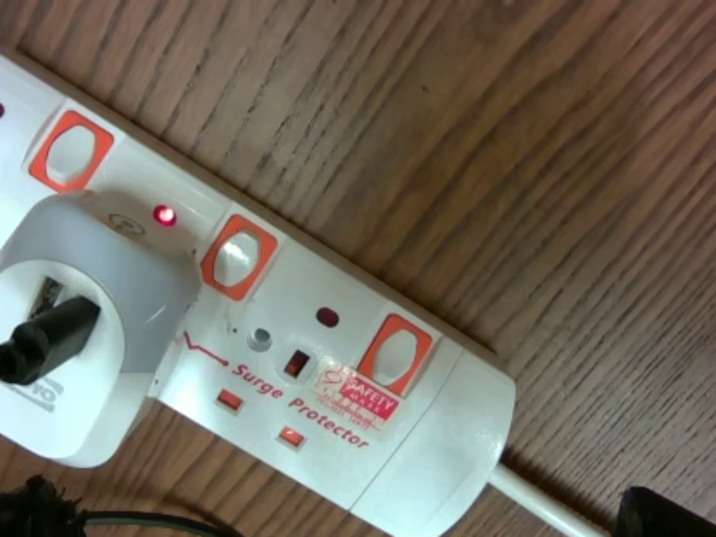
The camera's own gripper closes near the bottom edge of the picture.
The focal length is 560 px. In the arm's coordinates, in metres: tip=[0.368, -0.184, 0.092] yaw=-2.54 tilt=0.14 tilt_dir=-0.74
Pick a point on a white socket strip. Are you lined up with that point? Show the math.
White socket strip: at (313, 368)
Where the gripper would land: (354, 356)
Gap right in the image ~ -0.012 m
Gap up in the image ~ -0.004 m
Image right, in the arm's axes = (cos(yaw), sin(yaw)) = (cos(-2.54), sin(-2.54)) = (-0.824, -0.566)
Image up, in the arm's axes = (-sin(yaw), cos(yaw)) = (0.566, -0.824)
Move = gap right * image right + gap up * image up = -0.012 * (-0.824, -0.566) + (-0.004) * (0.566, -0.824) = (0.008, 0.010) m
New position = tip + move = (0.368, -0.184) + (0.008, 0.010) = (0.376, -0.174) m
Length of the move = sqrt(0.008**2 + 0.010**2) = 0.013 m
Lined up (within 0.02 m)? 0.013 < 0.02, so yes
